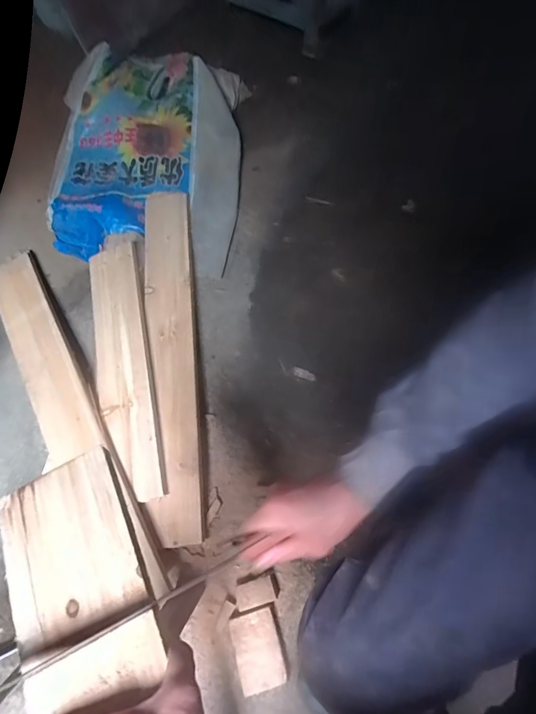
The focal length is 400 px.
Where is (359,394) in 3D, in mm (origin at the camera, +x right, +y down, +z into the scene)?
(210, 87, 914)

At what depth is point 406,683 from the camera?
1.034ft

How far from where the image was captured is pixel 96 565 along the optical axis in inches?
15.21

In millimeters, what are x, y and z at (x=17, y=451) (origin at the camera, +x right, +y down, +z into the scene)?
(-587, 222, 930)

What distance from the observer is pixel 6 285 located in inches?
40.96

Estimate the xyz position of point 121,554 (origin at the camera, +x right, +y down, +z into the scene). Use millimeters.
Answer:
(-143, 194, 389)

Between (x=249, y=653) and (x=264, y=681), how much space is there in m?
0.049

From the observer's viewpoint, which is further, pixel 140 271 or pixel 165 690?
pixel 140 271

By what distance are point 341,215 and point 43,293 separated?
0.805 metres

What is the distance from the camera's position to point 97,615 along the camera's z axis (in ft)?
1.195

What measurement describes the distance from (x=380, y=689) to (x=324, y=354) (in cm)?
71.0

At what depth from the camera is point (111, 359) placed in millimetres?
928

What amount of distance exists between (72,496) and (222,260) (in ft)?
2.518

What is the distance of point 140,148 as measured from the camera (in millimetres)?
1160

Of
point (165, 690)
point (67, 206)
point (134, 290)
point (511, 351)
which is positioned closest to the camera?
point (165, 690)

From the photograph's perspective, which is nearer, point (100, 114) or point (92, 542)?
point (92, 542)

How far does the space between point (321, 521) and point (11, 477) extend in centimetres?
83.3

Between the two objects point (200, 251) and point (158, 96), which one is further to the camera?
point (158, 96)

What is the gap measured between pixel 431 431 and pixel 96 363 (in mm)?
791

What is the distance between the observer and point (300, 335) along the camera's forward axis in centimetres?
100.2

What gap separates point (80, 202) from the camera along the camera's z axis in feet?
3.703

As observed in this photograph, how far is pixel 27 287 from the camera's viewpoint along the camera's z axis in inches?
40.36

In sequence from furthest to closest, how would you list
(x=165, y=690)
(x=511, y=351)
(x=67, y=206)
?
1. (x=67, y=206)
2. (x=511, y=351)
3. (x=165, y=690)
